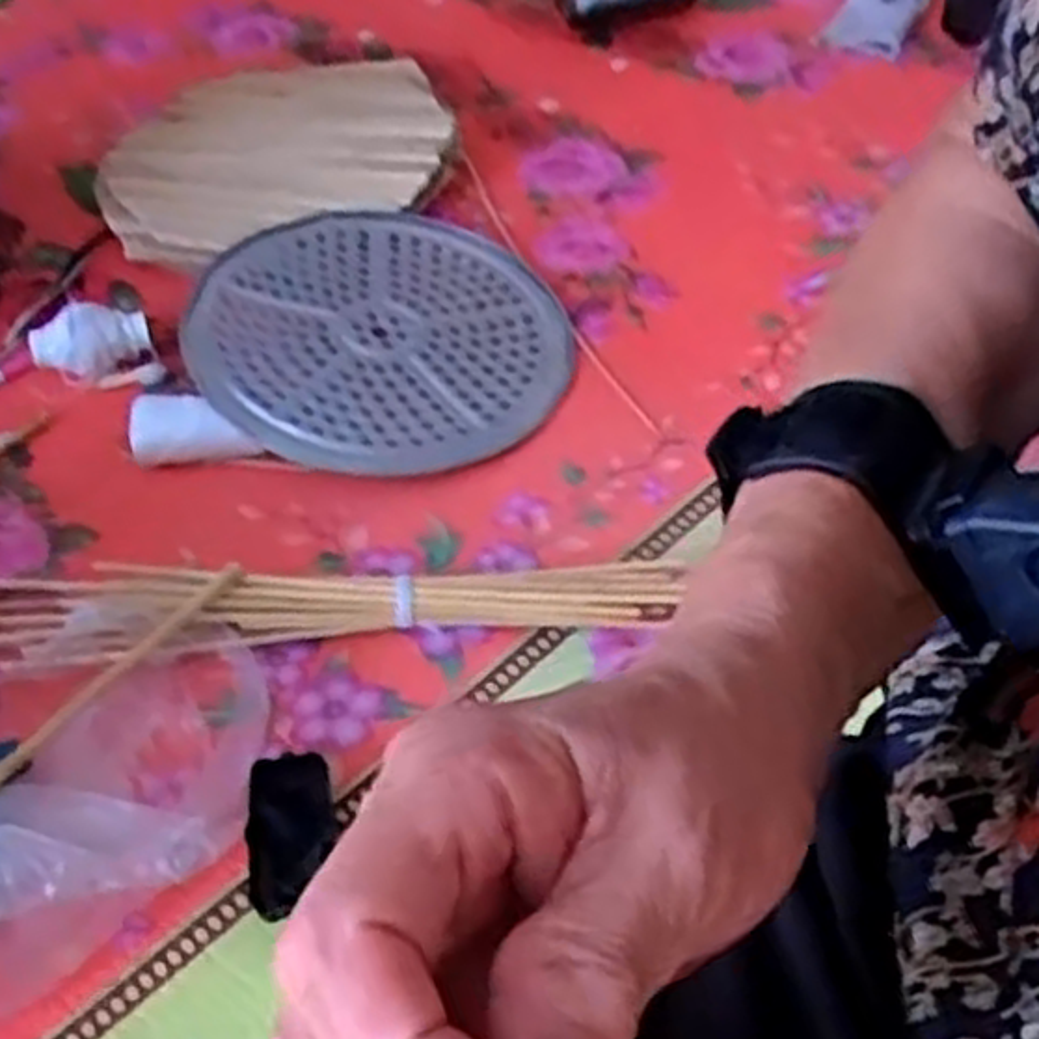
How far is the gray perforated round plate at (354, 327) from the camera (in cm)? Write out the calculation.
Opposite edges: (179, 344), (575, 344)
Actual span ≈ 34.1 cm
Span in the image = 575 - 179 = 396 px
Focal length ≈ 1310 px
Depth = focal length · actual span / span in the image = 1310 · 34.1 / 396 = 112.8 cm
